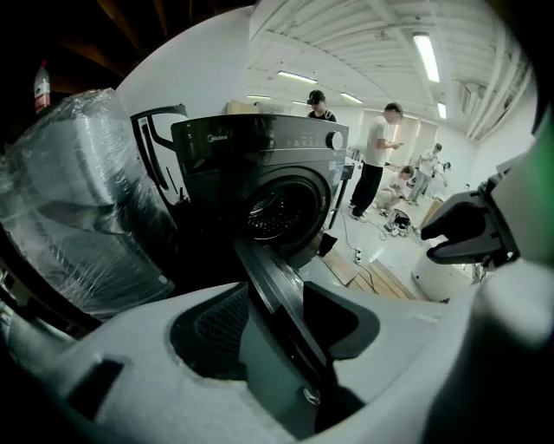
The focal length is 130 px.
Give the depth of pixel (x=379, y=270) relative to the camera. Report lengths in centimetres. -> about 103.8 cm
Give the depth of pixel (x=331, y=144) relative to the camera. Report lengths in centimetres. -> about 39.5 cm
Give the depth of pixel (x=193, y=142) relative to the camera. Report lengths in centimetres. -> about 24.6 cm
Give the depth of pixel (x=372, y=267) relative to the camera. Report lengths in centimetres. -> about 108.0 cm
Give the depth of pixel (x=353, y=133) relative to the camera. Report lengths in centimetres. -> about 444.4 cm
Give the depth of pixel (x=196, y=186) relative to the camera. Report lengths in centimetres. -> about 30.8 cm
